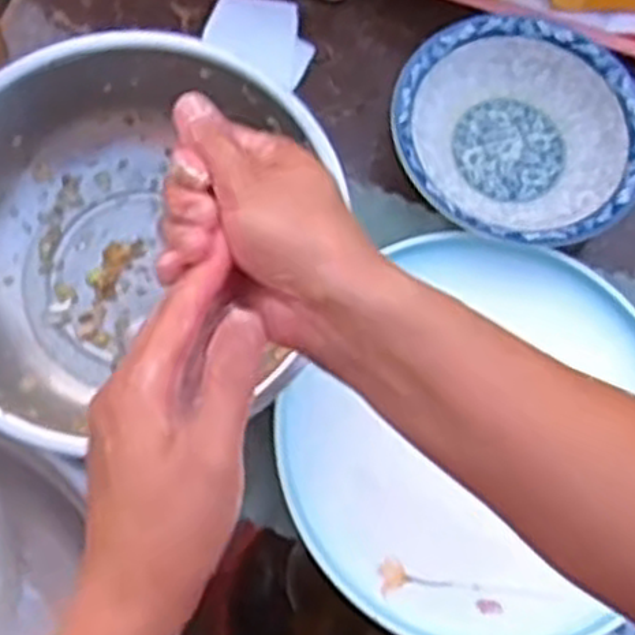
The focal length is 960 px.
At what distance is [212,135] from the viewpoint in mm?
404

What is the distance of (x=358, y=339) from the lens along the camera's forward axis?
384mm

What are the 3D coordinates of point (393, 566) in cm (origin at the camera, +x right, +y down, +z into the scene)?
(4.4, 14.6, 60.1)

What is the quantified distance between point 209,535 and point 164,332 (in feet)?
0.255

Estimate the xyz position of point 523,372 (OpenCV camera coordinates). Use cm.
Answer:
(7.9, 2.0, 38.2)

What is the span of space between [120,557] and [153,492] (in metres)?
0.025

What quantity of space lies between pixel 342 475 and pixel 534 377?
9.64 inches

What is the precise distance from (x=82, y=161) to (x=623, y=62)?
389 mm

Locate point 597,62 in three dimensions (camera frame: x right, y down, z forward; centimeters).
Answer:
(19.8, -18.3, 67.7)

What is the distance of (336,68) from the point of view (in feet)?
2.346

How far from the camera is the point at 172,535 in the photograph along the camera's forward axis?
13.61 inches

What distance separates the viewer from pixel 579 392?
0.380 meters

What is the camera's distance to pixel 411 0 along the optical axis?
0.723 meters

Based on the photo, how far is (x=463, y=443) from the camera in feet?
1.282

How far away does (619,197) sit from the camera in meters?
0.647

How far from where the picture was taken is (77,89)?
627 millimetres
